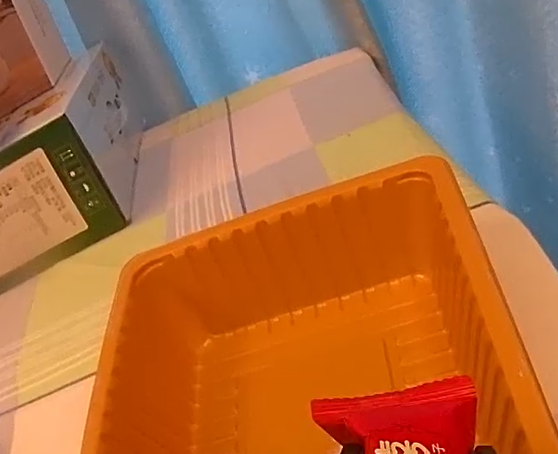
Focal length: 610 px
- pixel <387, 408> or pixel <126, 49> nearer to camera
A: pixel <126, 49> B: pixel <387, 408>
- B
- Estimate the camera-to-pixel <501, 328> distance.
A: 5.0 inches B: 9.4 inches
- B
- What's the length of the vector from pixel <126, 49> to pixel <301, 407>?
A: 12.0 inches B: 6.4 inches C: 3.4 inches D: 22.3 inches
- D
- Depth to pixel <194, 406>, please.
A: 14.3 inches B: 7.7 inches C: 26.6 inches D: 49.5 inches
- A
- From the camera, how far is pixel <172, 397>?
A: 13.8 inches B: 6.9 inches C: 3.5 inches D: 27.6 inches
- A
